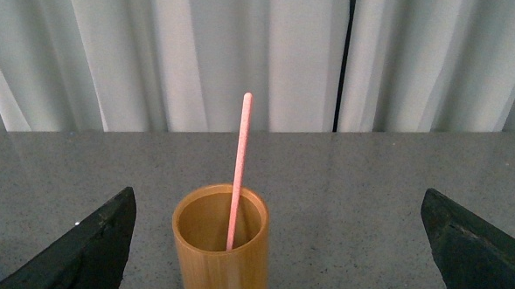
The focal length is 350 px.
The gripper-frame move from the fingertips to the holder seen at <221, 272> is three centimetres to the left, seventeen centimetres down and ten centimetres forward.
